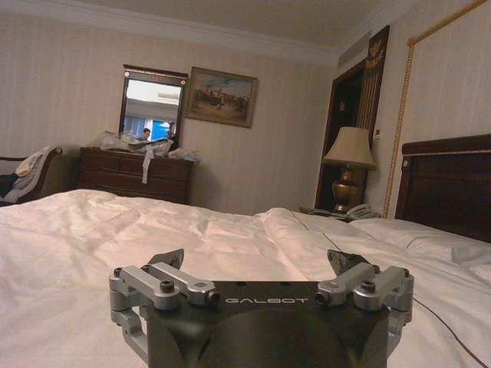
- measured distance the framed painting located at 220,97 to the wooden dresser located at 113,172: 1.55 m
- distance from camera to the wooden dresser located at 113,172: 3.17 m
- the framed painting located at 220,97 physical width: 0.82 m
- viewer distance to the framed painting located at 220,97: 3.72 m
